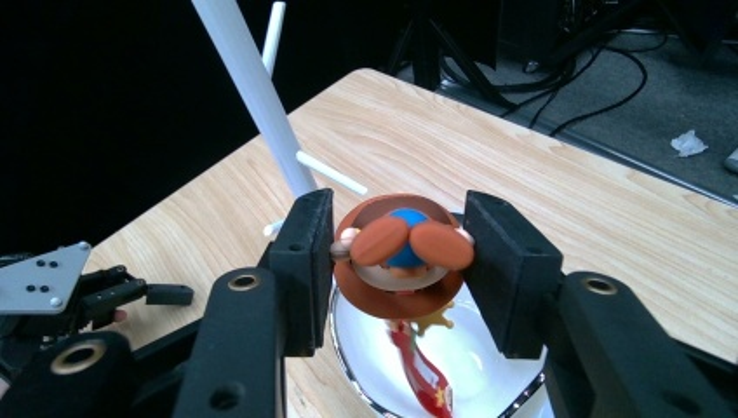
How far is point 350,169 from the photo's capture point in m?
0.443

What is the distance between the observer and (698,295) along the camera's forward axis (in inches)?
10.64

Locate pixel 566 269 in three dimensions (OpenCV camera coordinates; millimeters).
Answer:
(160, 49, 305)

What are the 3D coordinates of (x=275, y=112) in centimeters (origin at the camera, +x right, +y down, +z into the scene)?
(-5.7, -5.9, 23.1)

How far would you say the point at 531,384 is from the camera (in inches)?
6.99

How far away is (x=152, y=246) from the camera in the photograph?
43.7 centimetres

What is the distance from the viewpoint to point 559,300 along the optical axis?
0.070 metres

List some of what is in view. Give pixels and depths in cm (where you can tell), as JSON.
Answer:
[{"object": "bowl", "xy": [486, 394]}, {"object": "post", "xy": [253, 86], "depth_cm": 21.4}]

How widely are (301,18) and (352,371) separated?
1.158m

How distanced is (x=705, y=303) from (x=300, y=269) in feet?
1.051

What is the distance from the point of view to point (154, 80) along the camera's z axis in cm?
92.3

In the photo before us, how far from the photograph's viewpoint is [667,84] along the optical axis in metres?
1.311

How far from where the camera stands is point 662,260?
292 millimetres

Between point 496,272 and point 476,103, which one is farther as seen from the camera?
point 476,103

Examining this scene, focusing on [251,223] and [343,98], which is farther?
[343,98]

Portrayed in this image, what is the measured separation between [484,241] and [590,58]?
68.78 inches

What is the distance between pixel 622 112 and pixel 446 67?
2.137 feet

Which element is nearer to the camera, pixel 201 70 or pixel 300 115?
pixel 300 115
